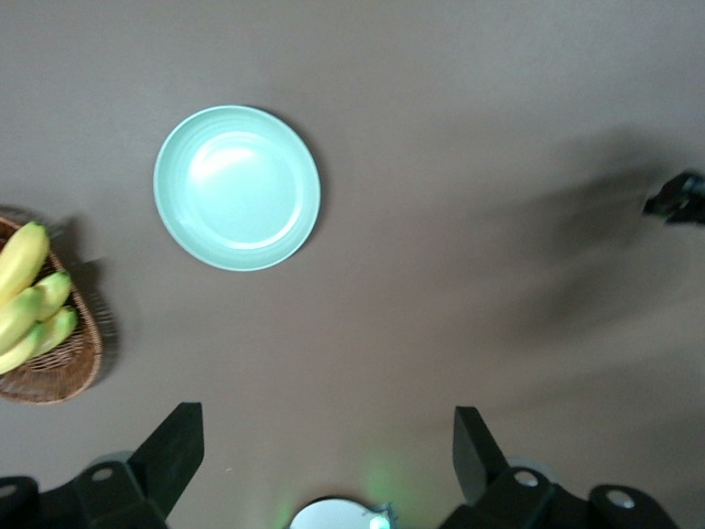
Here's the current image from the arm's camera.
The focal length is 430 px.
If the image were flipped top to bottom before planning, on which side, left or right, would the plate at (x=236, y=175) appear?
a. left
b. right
a. left
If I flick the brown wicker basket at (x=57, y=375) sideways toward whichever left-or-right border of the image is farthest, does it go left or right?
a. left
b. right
b. right
